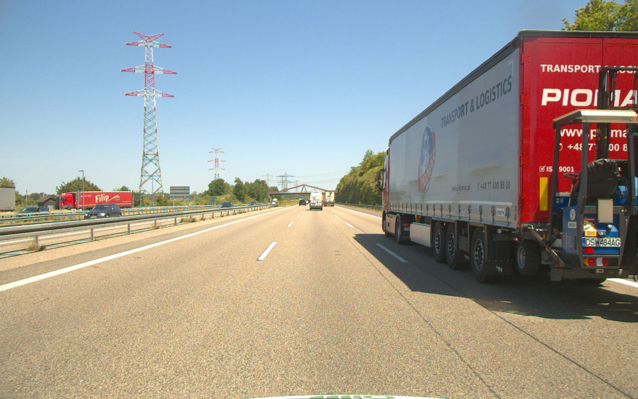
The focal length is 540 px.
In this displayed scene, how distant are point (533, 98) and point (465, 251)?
4.53m

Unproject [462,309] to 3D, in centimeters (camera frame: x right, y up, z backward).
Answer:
(199, -155, -772)

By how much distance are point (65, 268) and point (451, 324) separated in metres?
8.78

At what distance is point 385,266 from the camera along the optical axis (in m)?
12.9

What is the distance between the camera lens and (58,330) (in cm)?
625

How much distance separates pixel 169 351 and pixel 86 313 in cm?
254

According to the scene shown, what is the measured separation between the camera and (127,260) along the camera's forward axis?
44.0 feet

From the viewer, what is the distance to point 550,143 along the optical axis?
7.27 m

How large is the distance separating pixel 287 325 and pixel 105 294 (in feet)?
11.9

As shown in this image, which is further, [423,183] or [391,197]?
[391,197]

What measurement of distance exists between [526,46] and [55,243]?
16987 millimetres

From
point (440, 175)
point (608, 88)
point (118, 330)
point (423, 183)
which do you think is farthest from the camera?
point (423, 183)

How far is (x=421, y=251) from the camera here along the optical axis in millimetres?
16442

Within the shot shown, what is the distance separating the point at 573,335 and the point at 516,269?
2.45 metres

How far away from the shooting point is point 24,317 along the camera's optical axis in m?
6.94

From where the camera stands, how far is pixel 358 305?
314 inches

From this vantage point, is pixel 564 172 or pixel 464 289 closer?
pixel 564 172

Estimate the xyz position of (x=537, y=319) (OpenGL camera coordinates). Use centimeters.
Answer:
(284, -156, -714)

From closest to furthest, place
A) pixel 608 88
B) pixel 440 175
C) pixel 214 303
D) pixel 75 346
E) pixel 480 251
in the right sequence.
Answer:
pixel 75 346 < pixel 608 88 < pixel 214 303 < pixel 480 251 < pixel 440 175

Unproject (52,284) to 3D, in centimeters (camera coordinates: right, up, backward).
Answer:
(-489, -151, -967)

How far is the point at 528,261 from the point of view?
29.0 feet

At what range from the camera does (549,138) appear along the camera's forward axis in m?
7.24

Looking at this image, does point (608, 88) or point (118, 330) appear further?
point (608, 88)
